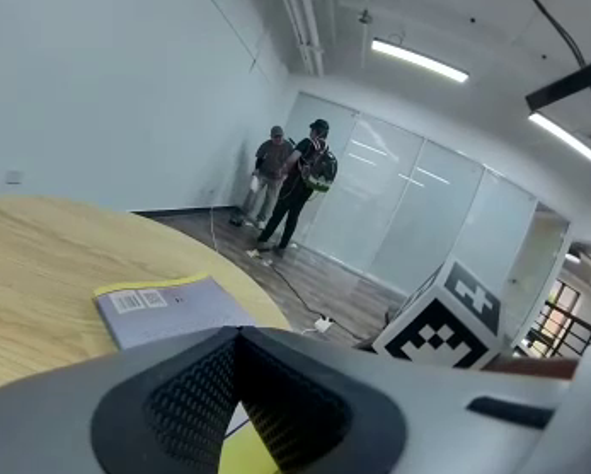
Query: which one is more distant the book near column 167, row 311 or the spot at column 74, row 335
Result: book near column 167, row 311
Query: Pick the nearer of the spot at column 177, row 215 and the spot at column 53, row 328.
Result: spot at column 53, row 328
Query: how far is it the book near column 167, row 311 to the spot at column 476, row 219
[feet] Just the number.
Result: 15.5
